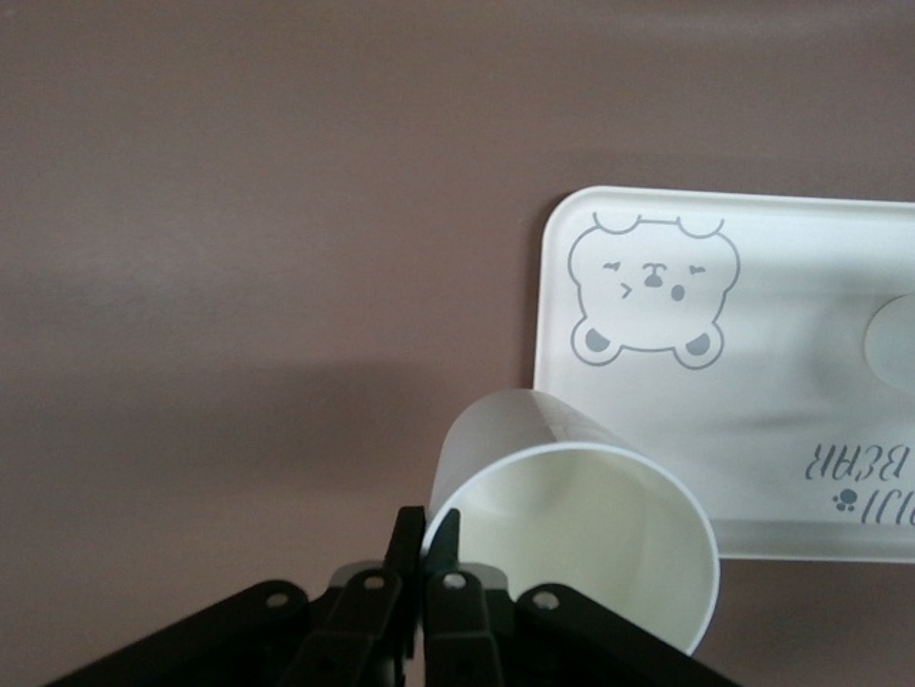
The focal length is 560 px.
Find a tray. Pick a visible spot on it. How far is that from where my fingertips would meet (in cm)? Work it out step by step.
Where the fingertips would meet: at (427, 559), depth ~ 16.4 cm
Tray: at (704, 321), depth ~ 33.2 cm
Ahead = object depth - fingertip depth = 33.2 - 16.4 = 16.8 cm
Right of the fingertips ~ 15.6 cm
Down from the fingertips ~ -7.9 cm
Total distance = sqrt(ahead**2 + right**2 + down**2) = sqrt(16.8**2 + 15.6**2 + (-7.9)**2) = 24.2 cm
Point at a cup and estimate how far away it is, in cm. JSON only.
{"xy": [561, 504], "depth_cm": 21.0}
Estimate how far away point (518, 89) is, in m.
0.31
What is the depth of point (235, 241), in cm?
32.0
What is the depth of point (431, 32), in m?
0.31
